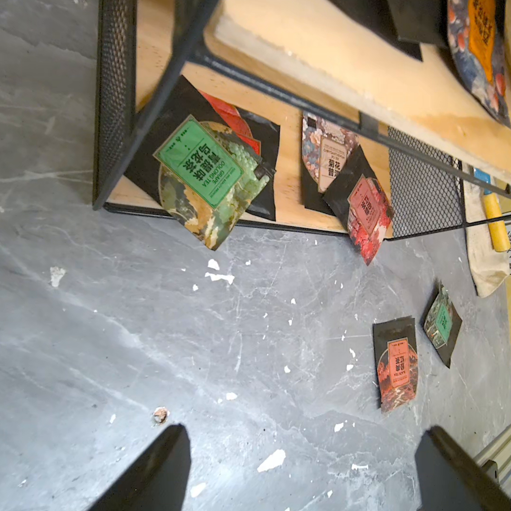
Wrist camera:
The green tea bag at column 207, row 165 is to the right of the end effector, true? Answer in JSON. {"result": false}
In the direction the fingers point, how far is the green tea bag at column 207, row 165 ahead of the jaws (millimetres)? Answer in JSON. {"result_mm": 159}
